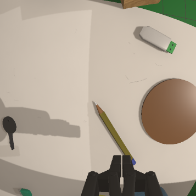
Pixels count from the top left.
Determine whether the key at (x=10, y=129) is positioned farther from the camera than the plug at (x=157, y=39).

Yes.

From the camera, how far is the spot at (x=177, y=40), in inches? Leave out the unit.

6.4

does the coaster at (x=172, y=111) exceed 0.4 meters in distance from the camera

No.

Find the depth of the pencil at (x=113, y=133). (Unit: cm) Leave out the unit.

18.7

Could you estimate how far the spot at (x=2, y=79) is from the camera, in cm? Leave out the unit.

20.2

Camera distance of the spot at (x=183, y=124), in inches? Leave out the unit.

7.0

